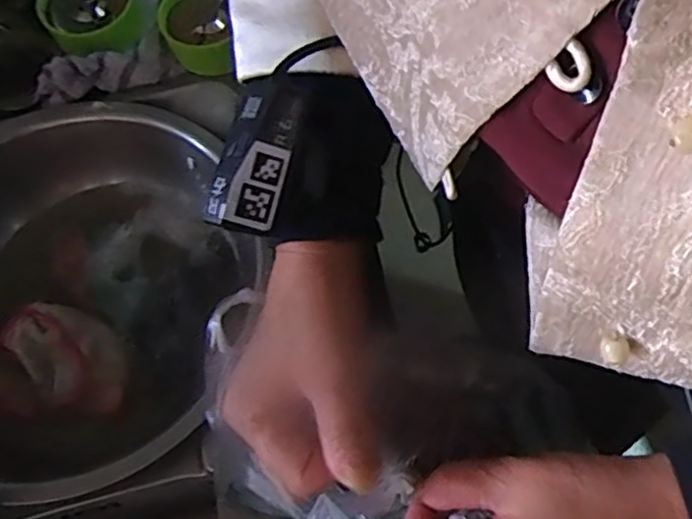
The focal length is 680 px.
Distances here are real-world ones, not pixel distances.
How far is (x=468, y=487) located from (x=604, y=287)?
0.139m

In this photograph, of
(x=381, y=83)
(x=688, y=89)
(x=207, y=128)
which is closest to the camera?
(x=688, y=89)

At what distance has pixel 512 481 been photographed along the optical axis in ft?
0.998

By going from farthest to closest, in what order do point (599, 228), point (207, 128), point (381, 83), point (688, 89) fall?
point (207, 128), point (381, 83), point (599, 228), point (688, 89)

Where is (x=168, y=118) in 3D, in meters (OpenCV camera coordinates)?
(-0.156, -0.126, 0.620)

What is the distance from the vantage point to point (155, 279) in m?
0.632

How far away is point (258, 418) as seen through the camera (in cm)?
31.6

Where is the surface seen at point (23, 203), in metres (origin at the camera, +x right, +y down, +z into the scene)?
(-0.290, -0.051, 0.649)

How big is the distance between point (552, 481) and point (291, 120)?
0.652ft

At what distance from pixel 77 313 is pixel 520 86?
20.14 inches

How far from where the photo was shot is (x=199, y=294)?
0.609m

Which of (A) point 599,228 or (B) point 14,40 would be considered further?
(B) point 14,40

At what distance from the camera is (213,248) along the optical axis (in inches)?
25.41

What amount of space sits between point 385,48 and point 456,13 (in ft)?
0.163

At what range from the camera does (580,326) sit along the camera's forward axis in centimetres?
24.2

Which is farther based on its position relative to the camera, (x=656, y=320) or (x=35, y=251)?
(x=35, y=251)

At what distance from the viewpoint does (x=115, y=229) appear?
2.173ft

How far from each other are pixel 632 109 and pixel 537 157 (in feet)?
0.121

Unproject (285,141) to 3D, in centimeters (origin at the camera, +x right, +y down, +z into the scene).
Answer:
(-2.6, -5.3, 30.6)

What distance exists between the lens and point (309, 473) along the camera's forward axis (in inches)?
12.30

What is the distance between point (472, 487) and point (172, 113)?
0.443 meters

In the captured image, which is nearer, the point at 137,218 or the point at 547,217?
the point at 547,217

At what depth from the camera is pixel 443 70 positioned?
0.234m
